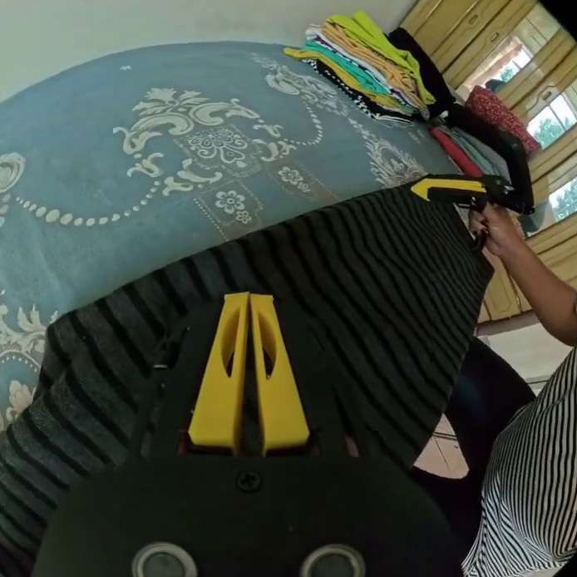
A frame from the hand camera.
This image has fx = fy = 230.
Find the distance between the point at (117, 306) and the camera. Tell me briefly.
Looks like 6.3 inches.

Find the distance between the point at (130, 237) and the camera. Tell me briefly.
Looks like 8.4 inches.

Find the distance between the point at (288, 157) and the camera. Tell me briefly.
Looks like 14.0 inches.

Find the distance between the point at (58, 239) and the camera. Tell me briefly.
Looks like 6.9 inches.

Find the distance between the point at (169, 503) and the camera. Tell me briefly.
Looks like 1.4 inches.

Find the distance between the point at (340, 238) and the camera. Tell me briefly.
Looks like 11.3 inches.

